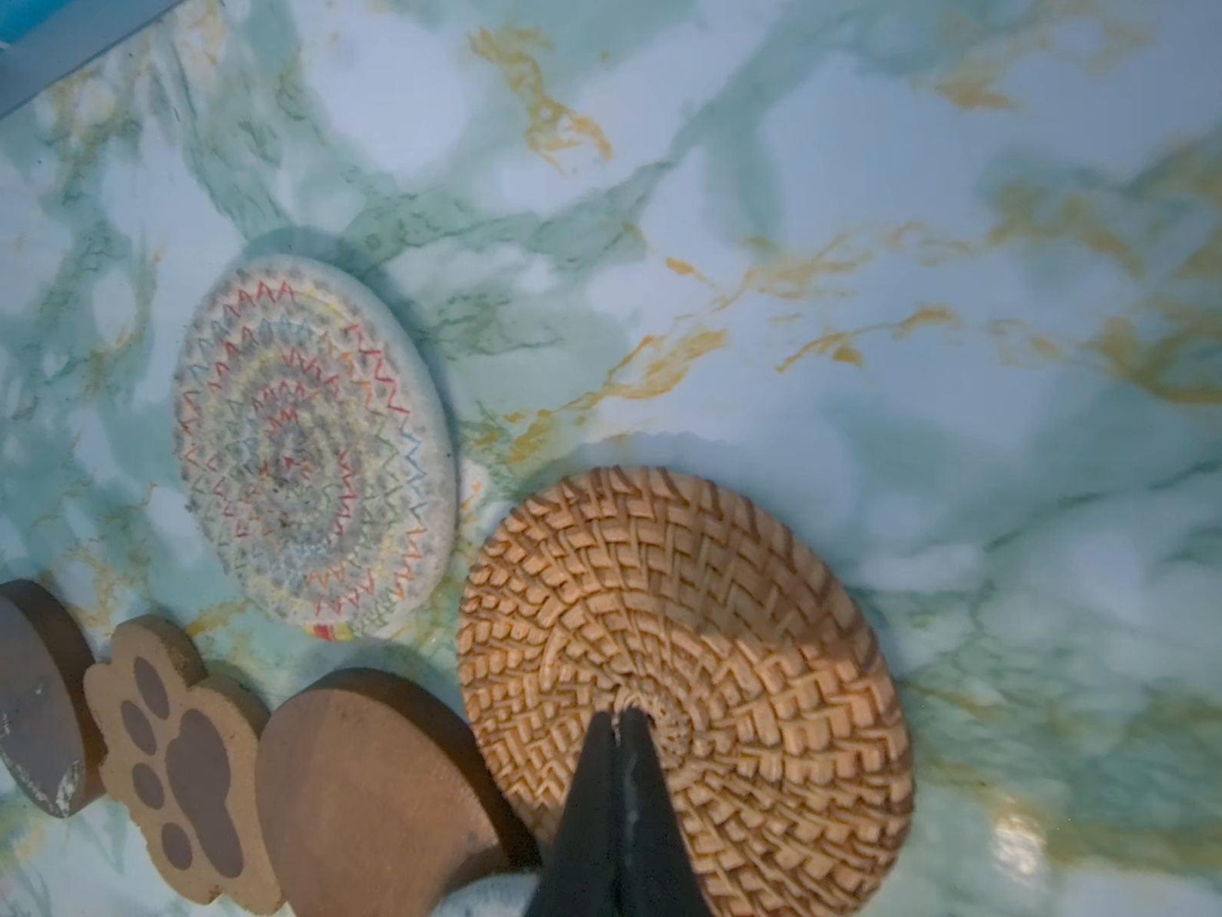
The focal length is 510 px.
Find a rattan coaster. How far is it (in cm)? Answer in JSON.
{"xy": [648, 597], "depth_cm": 11.1}
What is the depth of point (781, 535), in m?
0.10
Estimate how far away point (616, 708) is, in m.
0.12
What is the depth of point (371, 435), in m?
0.14
